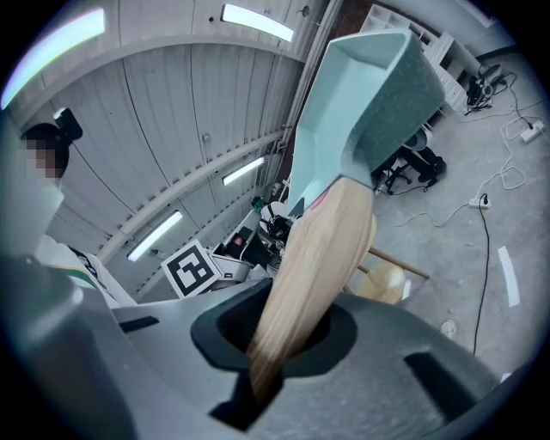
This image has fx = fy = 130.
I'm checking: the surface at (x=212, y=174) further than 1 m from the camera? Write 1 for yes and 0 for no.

1

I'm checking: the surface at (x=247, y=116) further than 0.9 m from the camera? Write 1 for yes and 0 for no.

1

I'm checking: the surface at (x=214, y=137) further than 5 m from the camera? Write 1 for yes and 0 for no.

0

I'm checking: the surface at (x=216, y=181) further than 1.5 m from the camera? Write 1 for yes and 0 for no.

1

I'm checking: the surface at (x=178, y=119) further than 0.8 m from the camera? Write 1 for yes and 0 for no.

1

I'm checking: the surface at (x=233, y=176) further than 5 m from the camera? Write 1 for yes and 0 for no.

0

